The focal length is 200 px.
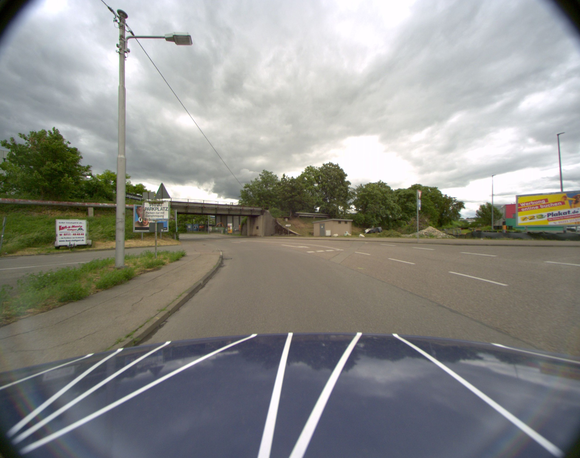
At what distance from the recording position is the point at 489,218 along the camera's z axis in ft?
149

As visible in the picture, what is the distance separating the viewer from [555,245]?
41.8 ft

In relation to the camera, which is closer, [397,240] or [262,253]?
[262,253]

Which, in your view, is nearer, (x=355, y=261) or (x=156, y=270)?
(x=156, y=270)

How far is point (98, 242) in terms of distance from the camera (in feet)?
62.2

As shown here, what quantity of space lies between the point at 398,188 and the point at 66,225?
82.5 meters

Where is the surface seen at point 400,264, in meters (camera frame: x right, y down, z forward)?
(4.50, 1.37, 8.35)

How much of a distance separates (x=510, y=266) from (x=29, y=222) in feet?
111

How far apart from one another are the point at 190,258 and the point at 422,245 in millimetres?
16375

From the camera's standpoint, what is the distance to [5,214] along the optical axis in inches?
753

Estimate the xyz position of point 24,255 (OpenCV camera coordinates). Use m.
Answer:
(-16.99, 1.53, 12.96)

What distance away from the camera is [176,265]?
9304mm

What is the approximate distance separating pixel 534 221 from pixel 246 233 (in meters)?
44.3

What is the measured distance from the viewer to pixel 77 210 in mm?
22812

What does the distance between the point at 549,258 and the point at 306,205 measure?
3580 cm

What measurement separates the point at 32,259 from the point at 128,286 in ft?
40.0

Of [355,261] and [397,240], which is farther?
[397,240]

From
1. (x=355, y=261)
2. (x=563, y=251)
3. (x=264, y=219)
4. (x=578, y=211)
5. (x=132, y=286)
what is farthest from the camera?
(x=264, y=219)

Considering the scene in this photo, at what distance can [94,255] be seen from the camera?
13886 millimetres

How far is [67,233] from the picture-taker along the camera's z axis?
15140 mm

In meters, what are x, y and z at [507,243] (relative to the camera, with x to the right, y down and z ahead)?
(15.72, 0.88, 14.81)

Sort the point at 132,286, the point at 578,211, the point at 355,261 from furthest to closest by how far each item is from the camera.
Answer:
the point at 578,211
the point at 355,261
the point at 132,286

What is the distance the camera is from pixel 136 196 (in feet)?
120
